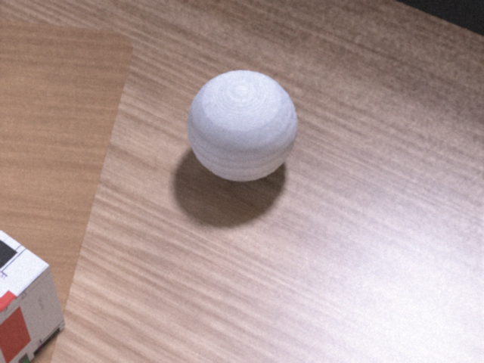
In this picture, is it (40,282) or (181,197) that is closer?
(40,282)

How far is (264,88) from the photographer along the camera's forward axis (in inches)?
24.86

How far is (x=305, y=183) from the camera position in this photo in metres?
0.663

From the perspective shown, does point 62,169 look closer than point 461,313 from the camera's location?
No

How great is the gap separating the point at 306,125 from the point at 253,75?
61mm

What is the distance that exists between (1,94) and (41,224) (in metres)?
0.092

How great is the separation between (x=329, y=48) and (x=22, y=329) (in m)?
0.248

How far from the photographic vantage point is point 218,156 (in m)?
0.630

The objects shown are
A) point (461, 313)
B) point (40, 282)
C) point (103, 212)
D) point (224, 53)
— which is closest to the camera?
point (40, 282)

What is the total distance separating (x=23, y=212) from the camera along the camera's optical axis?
656 mm

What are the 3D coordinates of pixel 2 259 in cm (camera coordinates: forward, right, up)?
(57.3, -10.8, -3.5)

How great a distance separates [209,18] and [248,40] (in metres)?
0.029

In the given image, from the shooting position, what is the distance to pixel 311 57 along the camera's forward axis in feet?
2.344

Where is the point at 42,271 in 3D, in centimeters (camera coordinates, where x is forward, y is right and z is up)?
(56.9, -8.9, -4.1)

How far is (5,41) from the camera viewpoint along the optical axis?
0.726 metres

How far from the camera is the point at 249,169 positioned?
2.081 ft

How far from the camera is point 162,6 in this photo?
740 millimetres

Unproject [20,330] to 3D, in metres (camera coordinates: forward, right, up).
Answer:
(0.581, -0.101, -0.068)

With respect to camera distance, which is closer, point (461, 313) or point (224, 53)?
point (461, 313)

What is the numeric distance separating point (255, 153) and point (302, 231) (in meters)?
0.050

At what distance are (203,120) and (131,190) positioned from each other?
0.062 metres

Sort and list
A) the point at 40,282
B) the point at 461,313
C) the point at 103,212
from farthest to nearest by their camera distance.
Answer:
1. the point at 103,212
2. the point at 461,313
3. the point at 40,282

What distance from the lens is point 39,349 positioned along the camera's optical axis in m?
0.606
